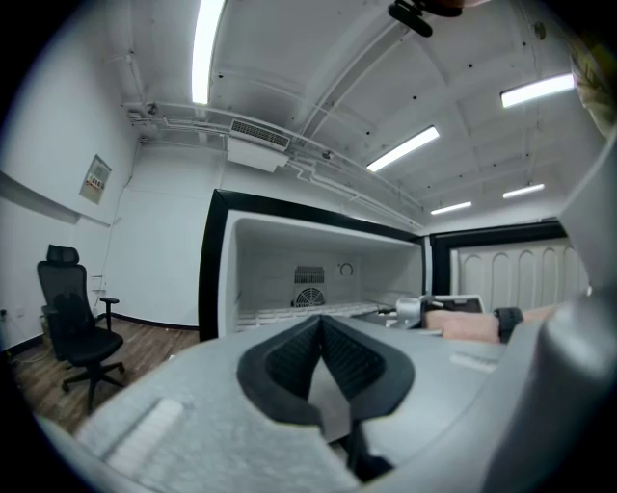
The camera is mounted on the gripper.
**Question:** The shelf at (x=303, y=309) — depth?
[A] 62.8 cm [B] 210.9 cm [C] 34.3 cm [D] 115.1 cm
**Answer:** [C] 34.3 cm

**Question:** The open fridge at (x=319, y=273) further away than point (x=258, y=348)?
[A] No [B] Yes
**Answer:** [B] Yes

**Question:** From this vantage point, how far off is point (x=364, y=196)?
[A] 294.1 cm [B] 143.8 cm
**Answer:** [A] 294.1 cm

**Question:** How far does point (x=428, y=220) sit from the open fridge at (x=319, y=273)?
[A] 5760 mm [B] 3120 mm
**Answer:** [A] 5760 mm

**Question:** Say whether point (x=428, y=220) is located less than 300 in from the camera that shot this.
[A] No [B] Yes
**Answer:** [B] Yes

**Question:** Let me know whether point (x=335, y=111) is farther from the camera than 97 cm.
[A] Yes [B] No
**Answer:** [A] Yes

